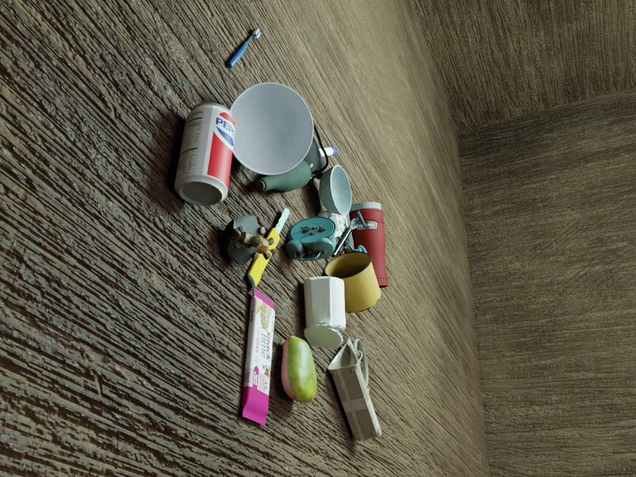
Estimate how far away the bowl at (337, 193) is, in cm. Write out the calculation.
Opposite edges: (335, 165), (343, 215)
Physical size across the view ≈ 10.7 cm
Size in the image = √((343 - 335)² + (215 - 165)²) = 51 px
Focal length ≈ 610 px
Distance from the camera = focal length × physical size / size in the image = 610 × 10.7 / 51 = 128.0 cm
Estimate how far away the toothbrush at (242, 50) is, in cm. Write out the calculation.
Opposite edges: (260, 29), (227, 67)
Physical size across the view ≈ 8.8 cm
Size in the image = √((260 - 227)² + (67 - 29)²) = 50 px
Distance from the camera = focal length × physical size / size in the image = 610 × 8.8 / 50 = 107.4 cm
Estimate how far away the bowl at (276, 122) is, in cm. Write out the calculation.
Opposite edges: (270, 82), (270, 175)
Physical size across the view ≈ 15.2 cm
Size in the image = 175 - 82 = 93 px
Distance from the camera = focal length × physical size / size in the image = 610 × 15.2 / 93 = 99.7 cm
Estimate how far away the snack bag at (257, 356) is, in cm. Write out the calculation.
Opposite edges: (264, 294), (253, 421)
Physical size across the view ≈ 19.3 cm
Size in the image = √((264 - 253)² + (421 - 294)²) = 127 px
Distance from the camera = focal length × physical size / size in the image = 610 × 19.3 / 127 = 92.7 cm
